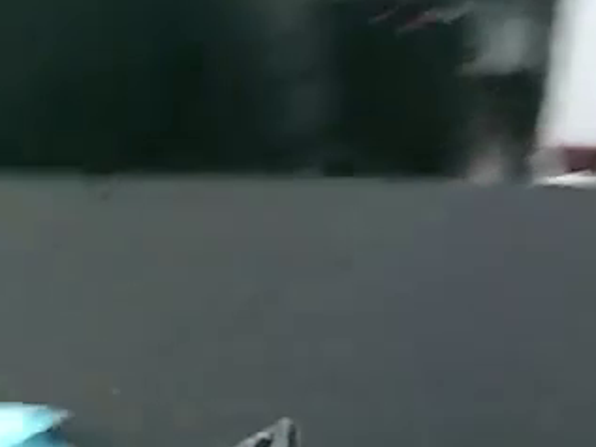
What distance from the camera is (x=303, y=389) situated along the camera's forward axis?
12.75 inches

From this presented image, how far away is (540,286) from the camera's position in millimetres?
357

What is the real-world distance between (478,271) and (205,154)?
0.371 m

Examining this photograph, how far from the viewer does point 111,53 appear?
0.635 metres

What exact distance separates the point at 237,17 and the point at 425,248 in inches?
12.03

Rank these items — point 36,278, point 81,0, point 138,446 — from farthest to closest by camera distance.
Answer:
point 81,0 → point 36,278 → point 138,446

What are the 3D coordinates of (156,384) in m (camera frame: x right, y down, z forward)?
(-0.055, 0.063, 0.335)

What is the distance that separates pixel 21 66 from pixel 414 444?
451 millimetres

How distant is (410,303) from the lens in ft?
1.172

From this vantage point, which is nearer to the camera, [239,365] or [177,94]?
[239,365]

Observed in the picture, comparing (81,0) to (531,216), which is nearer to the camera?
(531,216)

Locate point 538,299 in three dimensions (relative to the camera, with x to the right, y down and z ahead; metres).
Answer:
(0.101, 0.032, 0.351)

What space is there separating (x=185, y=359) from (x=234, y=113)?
14.37 inches

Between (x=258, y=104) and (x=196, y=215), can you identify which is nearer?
(x=196, y=215)

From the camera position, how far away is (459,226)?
1.299 ft

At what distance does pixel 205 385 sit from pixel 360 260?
0.312ft

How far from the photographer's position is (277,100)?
68.3cm

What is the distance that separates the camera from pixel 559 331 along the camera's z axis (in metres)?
0.334

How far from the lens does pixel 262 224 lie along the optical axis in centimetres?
41.3

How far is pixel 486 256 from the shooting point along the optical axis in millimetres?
376

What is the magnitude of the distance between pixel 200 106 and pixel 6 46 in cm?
13.8

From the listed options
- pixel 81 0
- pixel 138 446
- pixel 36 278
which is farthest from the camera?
pixel 81 0

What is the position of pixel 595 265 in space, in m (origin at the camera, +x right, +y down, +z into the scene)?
(0.130, 0.018, 0.364)
